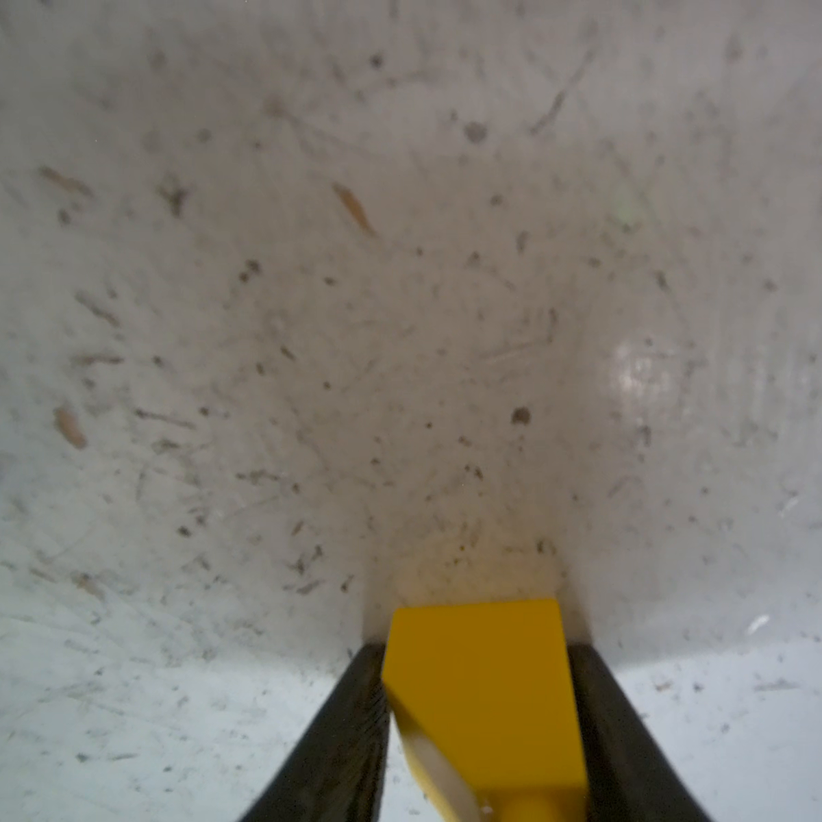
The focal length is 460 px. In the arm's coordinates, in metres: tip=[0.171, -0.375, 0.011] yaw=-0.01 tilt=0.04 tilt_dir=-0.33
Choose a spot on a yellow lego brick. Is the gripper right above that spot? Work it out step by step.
Yellow lego brick: at (483, 682)
Spot straight below the gripper: (477, 668)
Gap right in the picture ≈ 0.001 m
Gap up in the picture ≈ 0.019 m (measured in the arm's xy plane; from this camera angle, the point appears below the landing spot)
Picture right, in the arm's axes = (cos(yaw), sin(yaw)) = (cos(-0.01), sin(-0.01)) = (1.000, -0.010)
Picture up, in the arm's axes = (-sin(yaw), cos(yaw)) = (0.010, 1.000)
Move = gap right * picture right + gap up * picture up = 0.001 * (1.000, -0.010) + 0.019 * (0.010, 1.000) = (0.001, 0.019) m
Target = tip + move = (0.171, -0.375) + (0.001, 0.019) = (0.172, -0.356) m
Distance to move = sqrt(0.001^2 + 0.019^2) = 0.019 m
Lined up (within 0.02 m)? 0.019 < 0.02, so yes
